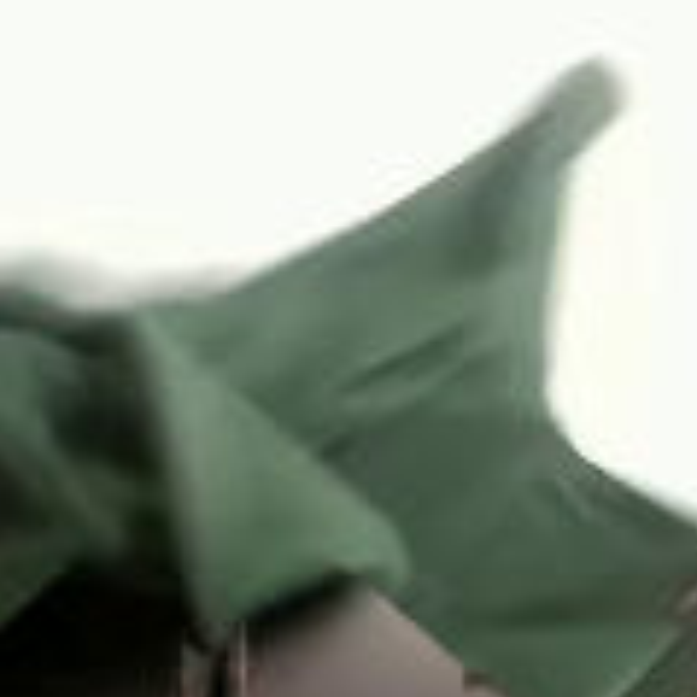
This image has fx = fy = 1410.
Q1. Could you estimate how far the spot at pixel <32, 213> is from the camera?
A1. The camera is separated from the spot at pixel <32, 213> by 349 mm.

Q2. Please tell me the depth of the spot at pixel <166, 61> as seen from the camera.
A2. From where the picture was taken, the spot at pixel <166, 61> is about 383 mm away.

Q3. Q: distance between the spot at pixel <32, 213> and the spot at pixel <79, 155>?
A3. The vector from the spot at pixel <32, 213> to the spot at pixel <79, 155> has a length of 22 mm.

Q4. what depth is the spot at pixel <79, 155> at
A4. The spot at pixel <79, 155> has a depth from the camera of 360 mm.

